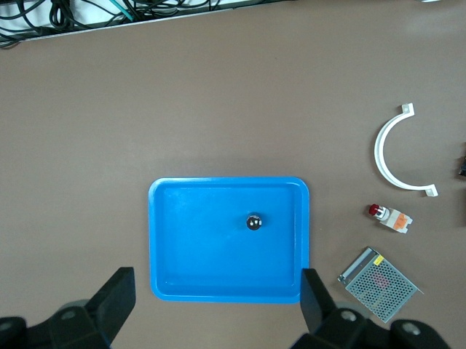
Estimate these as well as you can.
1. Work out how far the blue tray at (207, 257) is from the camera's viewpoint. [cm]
61.8 cm
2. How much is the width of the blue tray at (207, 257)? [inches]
13.1 in
